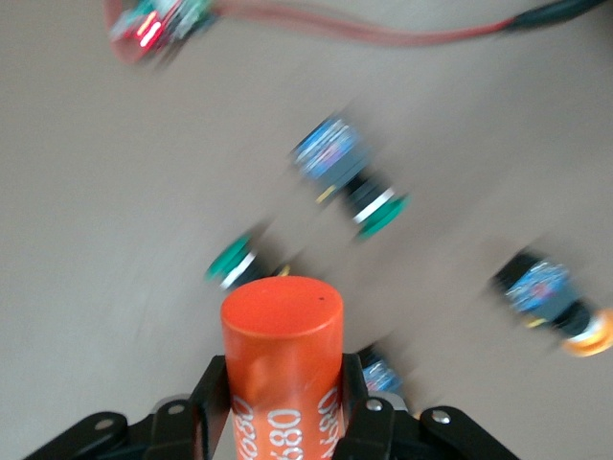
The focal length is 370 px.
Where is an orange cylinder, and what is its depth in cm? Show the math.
Location: (282, 321)
Edge pixels: (227, 368), (340, 368)
Size in pixels = 340 - 227 = 113 px
Actual size ~ 4.1 cm
Depth = focal length * actual size / size in pixels = 370 * 4.1 / 113 = 13.4 cm
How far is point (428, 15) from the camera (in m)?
0.239
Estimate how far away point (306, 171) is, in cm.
27.0
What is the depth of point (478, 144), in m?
0.257
